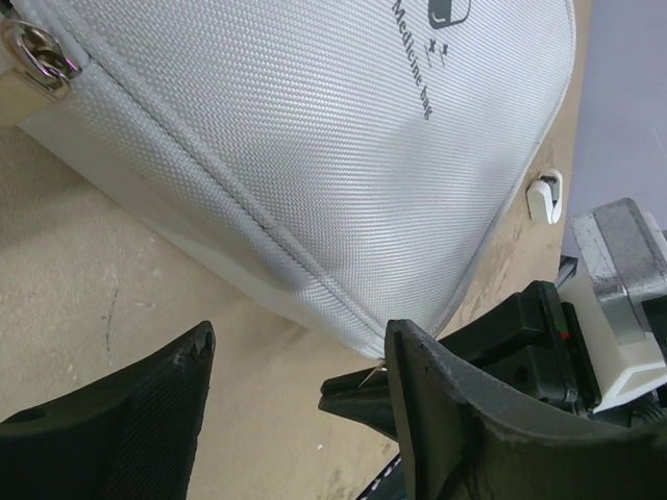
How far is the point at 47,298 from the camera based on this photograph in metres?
0.182

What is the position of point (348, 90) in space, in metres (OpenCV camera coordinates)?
(0.005, -0.053, 0.149)

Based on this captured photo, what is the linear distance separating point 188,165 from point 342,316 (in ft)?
0.292

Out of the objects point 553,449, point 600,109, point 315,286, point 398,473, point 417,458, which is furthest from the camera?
point 600,109

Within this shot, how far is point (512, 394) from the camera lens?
90mm

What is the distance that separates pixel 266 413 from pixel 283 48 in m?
0.235

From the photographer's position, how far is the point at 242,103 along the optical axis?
0.402 ft

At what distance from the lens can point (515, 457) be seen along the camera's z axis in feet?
0.200

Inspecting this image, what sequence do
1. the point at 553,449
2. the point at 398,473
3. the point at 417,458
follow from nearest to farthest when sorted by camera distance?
1. the point at 553,449
2. the point at 417,458
3. the point at 398,473

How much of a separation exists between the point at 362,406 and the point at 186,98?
7.14 inches

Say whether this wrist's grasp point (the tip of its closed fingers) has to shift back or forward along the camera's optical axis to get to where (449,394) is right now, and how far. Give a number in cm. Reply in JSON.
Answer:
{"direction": "back", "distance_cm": 5.7}

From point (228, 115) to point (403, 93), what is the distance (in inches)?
3.04

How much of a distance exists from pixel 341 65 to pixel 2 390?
0.181m

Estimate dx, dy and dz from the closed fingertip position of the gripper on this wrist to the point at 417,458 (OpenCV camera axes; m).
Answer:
(0.031, 0.031, -0.025)

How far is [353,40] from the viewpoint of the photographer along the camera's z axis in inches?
5.74

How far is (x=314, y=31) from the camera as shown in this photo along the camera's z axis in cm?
13.4

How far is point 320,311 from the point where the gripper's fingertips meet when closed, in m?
0.024

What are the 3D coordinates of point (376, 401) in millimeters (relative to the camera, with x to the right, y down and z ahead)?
(22, 78, 231)

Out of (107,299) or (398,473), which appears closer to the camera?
(107,299)

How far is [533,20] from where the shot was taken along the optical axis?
22.9cm

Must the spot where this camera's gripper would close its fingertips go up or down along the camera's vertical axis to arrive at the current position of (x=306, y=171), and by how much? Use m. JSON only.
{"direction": "up", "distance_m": 0.052}

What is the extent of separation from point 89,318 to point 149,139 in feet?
0.395

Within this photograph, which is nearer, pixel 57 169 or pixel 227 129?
pixel 227 129

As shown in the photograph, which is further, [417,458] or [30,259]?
[30,259]

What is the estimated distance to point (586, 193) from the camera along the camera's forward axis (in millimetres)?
689

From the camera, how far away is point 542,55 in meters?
0.245

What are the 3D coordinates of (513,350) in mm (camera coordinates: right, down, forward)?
(82, 46, 204)
